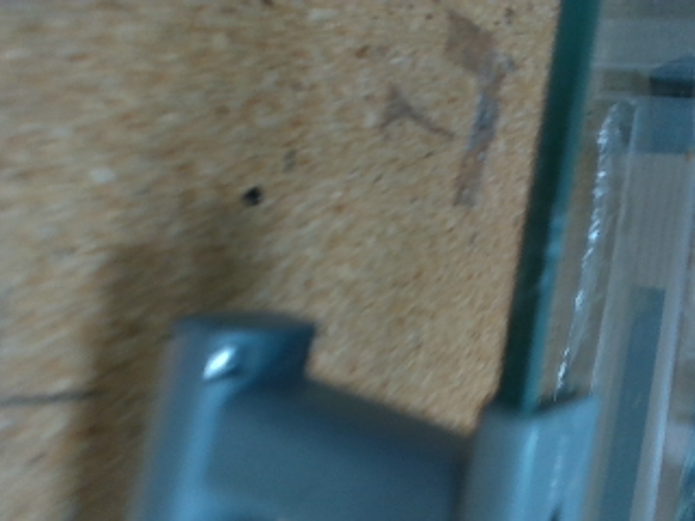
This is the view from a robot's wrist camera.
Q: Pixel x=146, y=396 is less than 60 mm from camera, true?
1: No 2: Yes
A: 1: No
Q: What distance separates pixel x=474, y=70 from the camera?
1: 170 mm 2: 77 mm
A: 1: 170 mm
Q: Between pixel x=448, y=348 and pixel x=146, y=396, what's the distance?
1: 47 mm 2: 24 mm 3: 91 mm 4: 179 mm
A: 3: 91 mm
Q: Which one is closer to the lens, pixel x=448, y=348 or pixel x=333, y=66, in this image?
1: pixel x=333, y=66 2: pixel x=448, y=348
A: 1: pixel x=333, y=66
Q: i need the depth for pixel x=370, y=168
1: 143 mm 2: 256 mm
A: 1: 143 mm
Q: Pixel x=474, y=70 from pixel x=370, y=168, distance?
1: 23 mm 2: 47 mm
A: 2: 47 mm
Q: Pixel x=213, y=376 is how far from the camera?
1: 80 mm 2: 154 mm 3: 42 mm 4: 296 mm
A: 1: 80 mm
